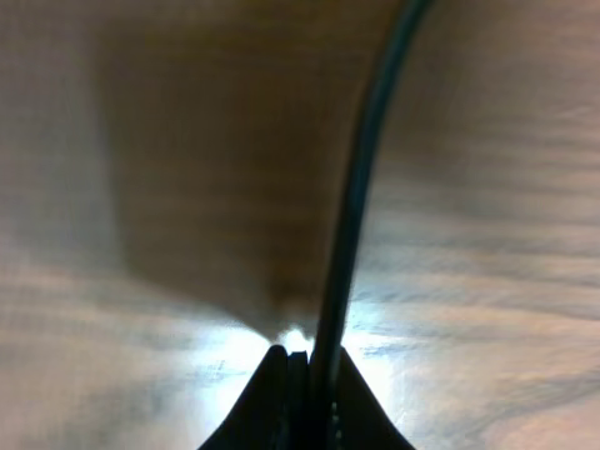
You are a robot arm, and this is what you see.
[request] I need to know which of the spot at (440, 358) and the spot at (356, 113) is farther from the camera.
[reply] The spot at (440, 358).
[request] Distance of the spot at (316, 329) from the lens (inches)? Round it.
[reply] 4 inches.
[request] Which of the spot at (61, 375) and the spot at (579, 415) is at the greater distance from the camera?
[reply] The spot at (579, 415).
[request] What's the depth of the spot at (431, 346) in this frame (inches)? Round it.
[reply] 4 inches.
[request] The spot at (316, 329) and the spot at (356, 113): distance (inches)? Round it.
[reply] 2 inches.
